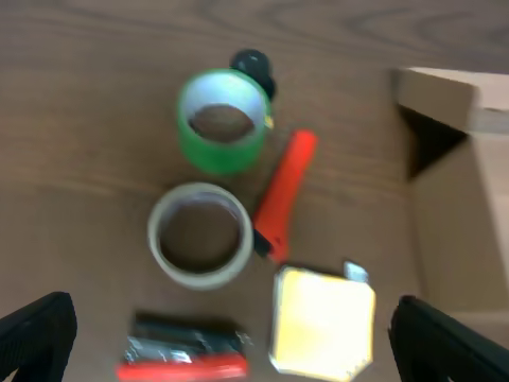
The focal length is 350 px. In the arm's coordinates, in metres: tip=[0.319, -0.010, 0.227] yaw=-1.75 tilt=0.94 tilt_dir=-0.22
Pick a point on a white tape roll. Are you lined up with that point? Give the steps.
White tape roll: at (194, 192)
Spot straight below the gripper: (213, 351)
Offset right in the image ≈ -0.022 m
Offset up in the image ≈ 0.134 m
Image right, in the arm's axes = (cos(yaw), sin(yaw)) = (cos(-1.75), sin(-1.75)) = (-0.178, -0.984)
Image up, in the arm's axes = (-sin(yaw), cos(yaw)) = (0.984, -0.178)
Move = offset right * image right + offset up * image up = -0.022 * (-0.178, -0.984) + 0.134 * (0.984, -0.178) = (0.136, -0.002) m
New position = tip + move = (0.319, -0.010) + (0.136, -0.002) = (0.455, -0.012) m
Length of the move = sqrt(0.136^2 + (-0.002)^2) = 0.136 m
Lined up (within 0.02 m)? 0.136 >= 0.02, so no
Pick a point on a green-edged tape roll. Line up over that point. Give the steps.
Green-edged tape roll: at (221, 86)
Spot straight below the gripper: (213, 351)
Offset right in the image ≈ -0.001 m
Offset up in the image ≈ 0.237 m
Image right, in the arm's axes = (cos(yaw), sin(yaw)) = (cos(-1.75), sin(-1.75)) = (-0.178, -0.984)
Image up, in the arm's axes = (-sin(yaw), cos(yaw)) = (0.984, -0.178)
Move = offset right * image right + offset up * image up = -0.001 * (-0.178, -0.984) + 0.237 * (0.984, -0.178) = (0.233, -0.041) m
New position = tip + move = (0.319, -0.010) + (0.233, -0.041) = (0.552, -0.051) m
Length of the move = sqrt(0.233^2 + (-0.041)^2) = 0.237 m
Already lined up (within 0.02 m)? 0.237 >= 0.02, so no
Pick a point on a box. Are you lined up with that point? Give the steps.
Box: at (487, 120)
Spot straight below the gripper: (213, 351)
Offset right in the image ≈ 0.225 m
Offset up in the image ≈ 0.175 m
Image right, in the arm's axes = (cos(yaw), sin(yaw)) = (cos(-1.75), sin(-1.75)) = (-0.178, -0.984)
Image up, in the arm's axes = (-sin(yaw), cos(yaw)) = (0.984, -0.178)
Move = offset right * image right + offset up * image up = 0.225 * (-0.178, -0.984) + 0.175 * (0.984, -0.178) = (0.132, -0.253) m
New position = tip + move = (0.319, -0.010) + (0.132, -0.253) = (0.451, -0.263) m
Length of the move = sqrt(0.132^2 + (-0.253)^2) = 0.285 m
Lined up (within 0.02 m)? 0.285 >= 0.02, so no
